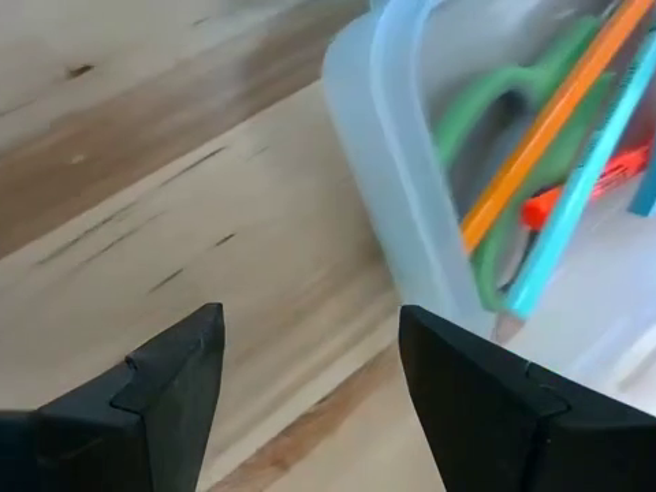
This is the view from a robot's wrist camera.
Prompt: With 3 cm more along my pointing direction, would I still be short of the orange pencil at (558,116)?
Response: Yes

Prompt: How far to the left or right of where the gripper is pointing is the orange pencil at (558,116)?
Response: About 7.7 cm to the right.

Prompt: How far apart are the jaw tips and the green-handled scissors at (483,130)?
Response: I'd put it at 8.5 cm.

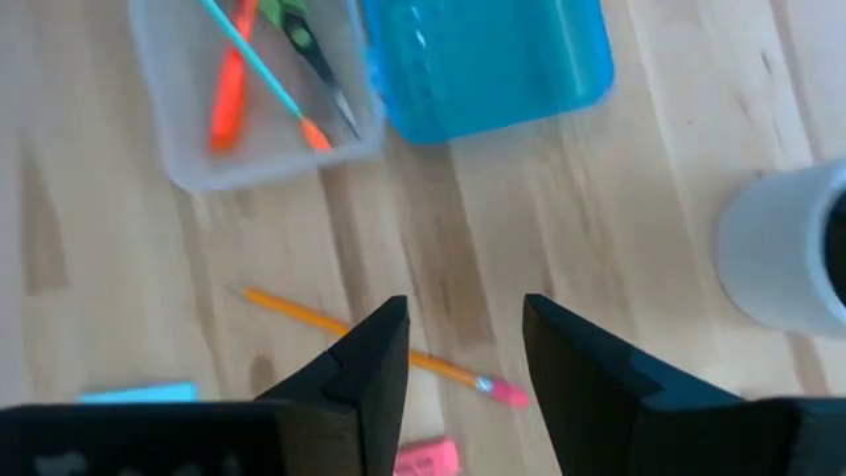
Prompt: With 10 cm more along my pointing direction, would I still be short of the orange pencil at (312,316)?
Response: Yes

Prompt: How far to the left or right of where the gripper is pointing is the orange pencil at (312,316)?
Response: About 8.7 cm to the left.

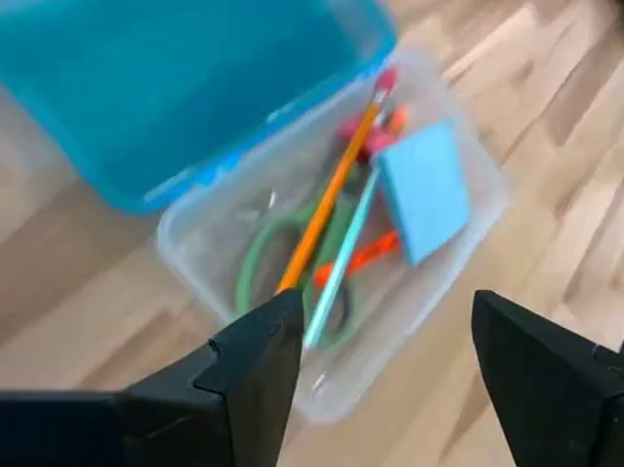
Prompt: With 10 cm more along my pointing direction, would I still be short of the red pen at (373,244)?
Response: Yes

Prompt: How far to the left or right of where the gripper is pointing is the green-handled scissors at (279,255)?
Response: About 5.8 cm to the left.

